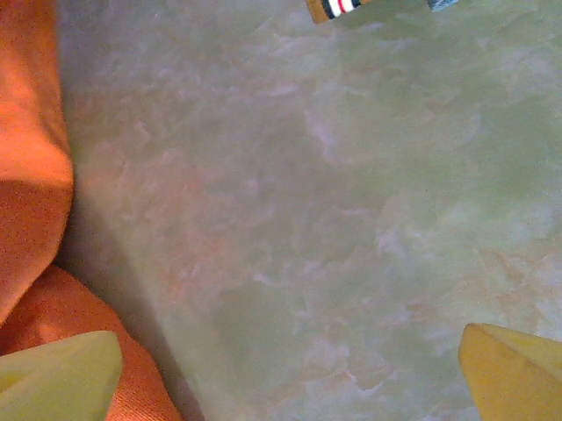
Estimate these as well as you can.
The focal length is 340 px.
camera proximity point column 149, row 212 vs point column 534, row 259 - point column 534, row 259
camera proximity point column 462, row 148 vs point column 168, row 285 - point column 462, row 148
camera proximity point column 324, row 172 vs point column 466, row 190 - point column 466, row 190
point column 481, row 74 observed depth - 19.1 cm
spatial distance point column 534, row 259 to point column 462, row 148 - 6.6 cm
